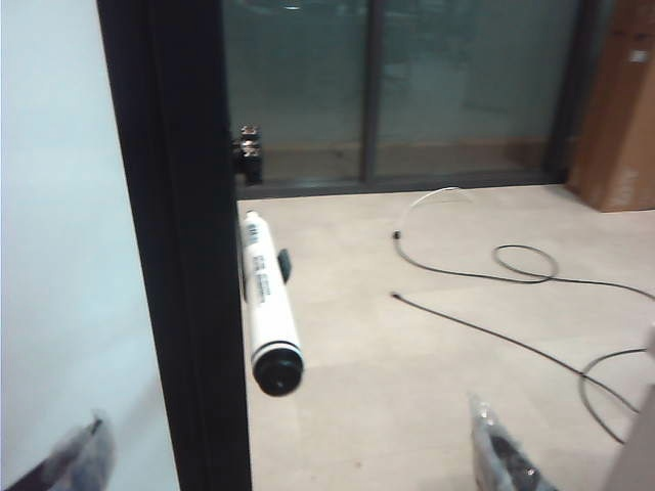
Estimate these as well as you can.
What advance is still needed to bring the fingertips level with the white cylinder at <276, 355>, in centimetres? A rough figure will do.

Close to 4 cm.

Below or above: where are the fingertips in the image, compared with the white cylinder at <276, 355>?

In the image, the fingertips are below the white cylinder at <276, 355>.

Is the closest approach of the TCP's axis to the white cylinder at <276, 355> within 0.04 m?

Yes

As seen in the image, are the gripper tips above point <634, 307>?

No.

